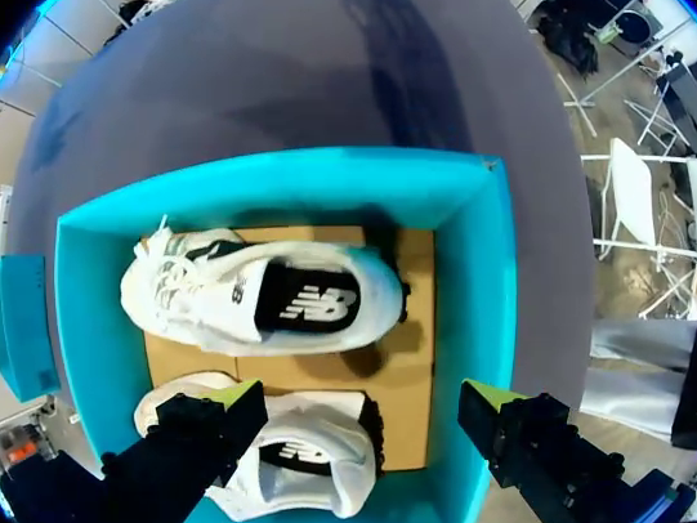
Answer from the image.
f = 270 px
How far is the box wall at (495, 289) from me, looking through this camera? (Unit: m)
Around 0.132 meters.

farther from camera: point (241, 447) or point (445, 278)?
Farther: point (445, 278)

Distance of point (460, 107) from the lens? (Unit: m)
It's about 0.271 meters away.

Which would the camera see as farther away: point (505, 276) or point (347, 436)?
Point (347, 436) is the farther one.

Figure out whether point (244, 443) or point (183, 210) is nearer the camera.
Point (244, 443) is closer to the camera.

How far is the box wall at (495, 289) from point (347, 436)? (Unit: m)
Just about 0.160 meters.

